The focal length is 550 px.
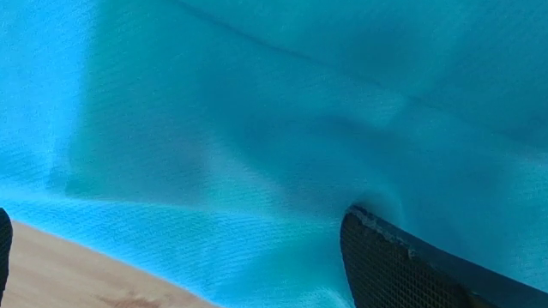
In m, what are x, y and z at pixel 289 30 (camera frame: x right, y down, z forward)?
(0.003, -0.031, 0.139)

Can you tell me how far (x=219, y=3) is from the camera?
138 mm

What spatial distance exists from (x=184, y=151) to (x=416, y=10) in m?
0.070

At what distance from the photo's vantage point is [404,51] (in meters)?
0.139

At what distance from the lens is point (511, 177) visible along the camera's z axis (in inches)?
5.99

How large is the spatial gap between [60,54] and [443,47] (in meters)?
0.099

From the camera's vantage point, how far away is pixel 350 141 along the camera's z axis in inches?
5.97

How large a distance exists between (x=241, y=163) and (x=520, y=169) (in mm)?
71

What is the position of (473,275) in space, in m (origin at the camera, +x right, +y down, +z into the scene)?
(0.033, 0.021, 0.101)

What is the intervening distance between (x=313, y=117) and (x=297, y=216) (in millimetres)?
31

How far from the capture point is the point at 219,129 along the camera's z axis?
153mm

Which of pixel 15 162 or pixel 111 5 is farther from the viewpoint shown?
pixel 15 162

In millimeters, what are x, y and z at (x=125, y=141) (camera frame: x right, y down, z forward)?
(-44, -4, 158)

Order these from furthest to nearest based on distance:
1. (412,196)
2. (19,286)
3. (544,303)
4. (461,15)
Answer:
(19,286) > (412,196) > (461,15) > (544,303)

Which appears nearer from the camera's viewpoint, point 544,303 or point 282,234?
point 544,303

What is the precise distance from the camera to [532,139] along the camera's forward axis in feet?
0.482

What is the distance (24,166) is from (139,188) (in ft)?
0.126

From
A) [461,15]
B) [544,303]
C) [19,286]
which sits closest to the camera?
[544,303]

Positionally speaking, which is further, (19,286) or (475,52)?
(19,286)

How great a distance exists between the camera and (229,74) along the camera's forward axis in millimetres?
146

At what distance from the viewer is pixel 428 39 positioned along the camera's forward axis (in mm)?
136

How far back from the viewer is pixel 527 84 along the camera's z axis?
140 mm

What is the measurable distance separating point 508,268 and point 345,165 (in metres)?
0.054
